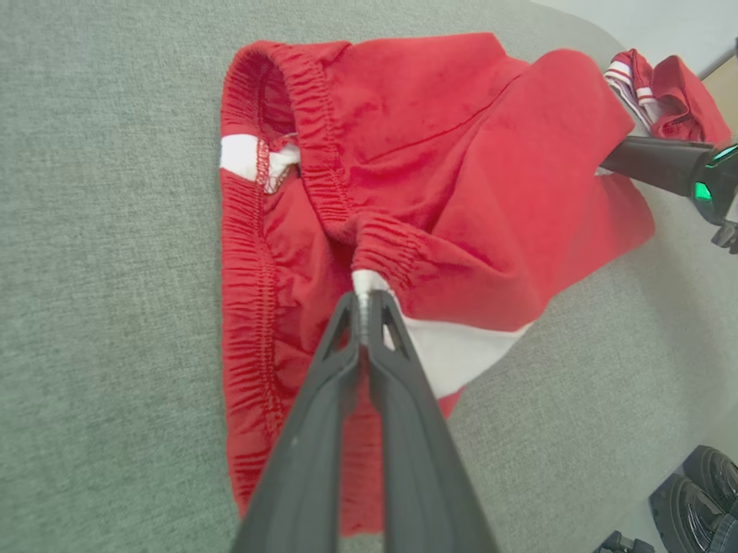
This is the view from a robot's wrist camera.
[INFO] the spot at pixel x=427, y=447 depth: 62 millimetres
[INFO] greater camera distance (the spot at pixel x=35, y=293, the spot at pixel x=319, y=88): the spot at pixel x=319, y=88
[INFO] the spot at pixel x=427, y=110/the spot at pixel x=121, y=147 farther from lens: the spot at pixel x=427, y=110
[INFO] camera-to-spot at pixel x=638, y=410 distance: 222 millimetres
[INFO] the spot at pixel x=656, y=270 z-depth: 291 millimetres
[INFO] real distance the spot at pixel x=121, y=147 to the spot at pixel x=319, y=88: 84 millimetres
